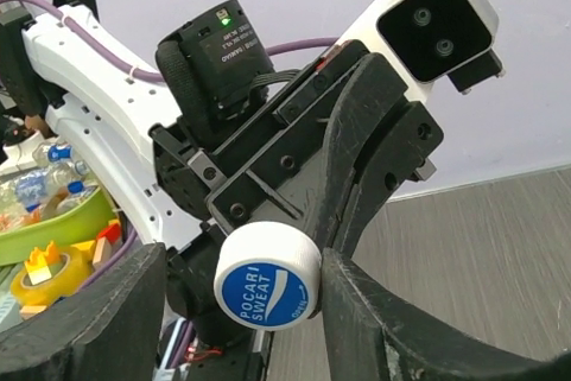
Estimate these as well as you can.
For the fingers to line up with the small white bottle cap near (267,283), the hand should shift 0.8 cm to the right.
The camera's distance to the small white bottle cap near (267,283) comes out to 14.0 cm.
